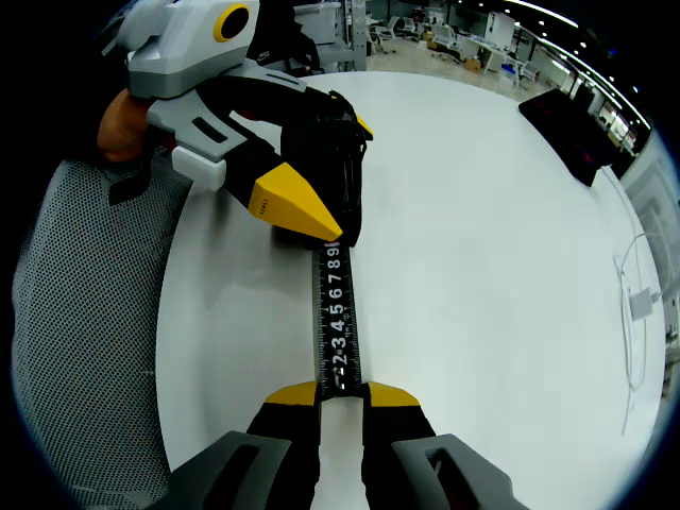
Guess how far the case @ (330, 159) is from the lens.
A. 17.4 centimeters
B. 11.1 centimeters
B. 11.1 centimeters
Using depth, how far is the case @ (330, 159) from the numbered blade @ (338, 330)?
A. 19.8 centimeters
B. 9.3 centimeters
B. 9.3 centimeters
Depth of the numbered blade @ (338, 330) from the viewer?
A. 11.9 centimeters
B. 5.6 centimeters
A. 11.9 centimeters
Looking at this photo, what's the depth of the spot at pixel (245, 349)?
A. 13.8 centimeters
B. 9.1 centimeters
A. 13.8 centimeters
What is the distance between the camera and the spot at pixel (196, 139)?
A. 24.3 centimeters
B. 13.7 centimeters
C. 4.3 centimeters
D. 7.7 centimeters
D. 7.7 centimeters
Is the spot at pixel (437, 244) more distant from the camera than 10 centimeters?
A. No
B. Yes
B. Yes
